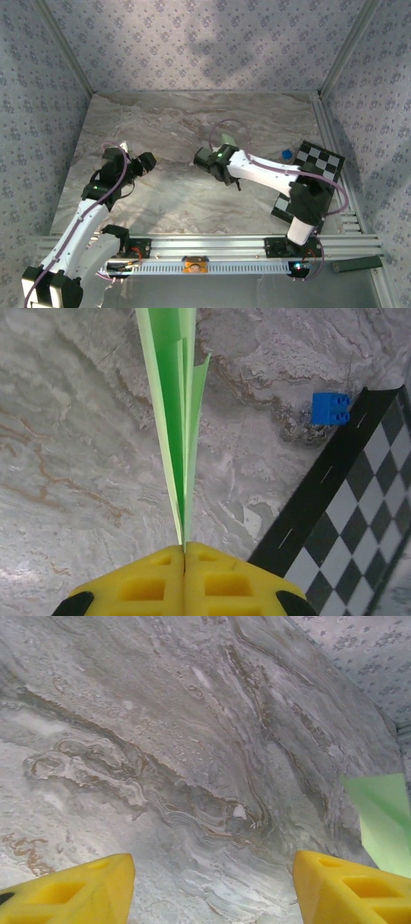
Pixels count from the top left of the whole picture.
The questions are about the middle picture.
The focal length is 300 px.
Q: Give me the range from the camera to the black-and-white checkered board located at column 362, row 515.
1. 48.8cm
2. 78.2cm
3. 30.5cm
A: 3
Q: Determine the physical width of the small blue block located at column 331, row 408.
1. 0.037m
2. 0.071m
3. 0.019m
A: 1
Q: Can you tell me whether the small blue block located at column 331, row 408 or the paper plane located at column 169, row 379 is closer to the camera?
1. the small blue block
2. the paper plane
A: 2
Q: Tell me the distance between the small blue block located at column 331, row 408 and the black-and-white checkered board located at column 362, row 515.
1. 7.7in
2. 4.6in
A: 2
